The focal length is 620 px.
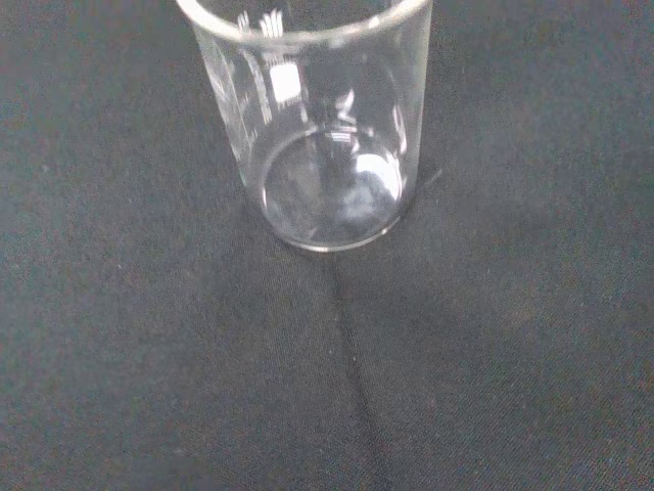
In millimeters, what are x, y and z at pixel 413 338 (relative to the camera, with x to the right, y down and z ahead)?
(29, 32, 215)

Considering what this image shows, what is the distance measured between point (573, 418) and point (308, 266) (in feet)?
0.34

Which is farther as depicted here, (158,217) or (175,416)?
(158,217)

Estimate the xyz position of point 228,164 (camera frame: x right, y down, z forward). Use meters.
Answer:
(-0.042, -0.034, 0.260)

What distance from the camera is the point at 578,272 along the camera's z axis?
8.73 inches

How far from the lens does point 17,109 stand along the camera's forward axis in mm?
286

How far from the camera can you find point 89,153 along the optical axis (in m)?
0.27

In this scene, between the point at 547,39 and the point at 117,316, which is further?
the point at 547,39

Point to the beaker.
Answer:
(325, 133)

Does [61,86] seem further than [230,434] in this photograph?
Yes

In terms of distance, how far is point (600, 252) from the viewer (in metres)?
0.23

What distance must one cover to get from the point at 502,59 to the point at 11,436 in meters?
0.24

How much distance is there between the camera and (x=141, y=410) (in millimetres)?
210

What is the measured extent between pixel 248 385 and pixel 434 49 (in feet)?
0.57

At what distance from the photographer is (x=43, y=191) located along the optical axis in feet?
0.85

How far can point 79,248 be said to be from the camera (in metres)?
0.24

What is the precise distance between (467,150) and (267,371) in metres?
0.12

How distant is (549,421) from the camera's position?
19.8 cm
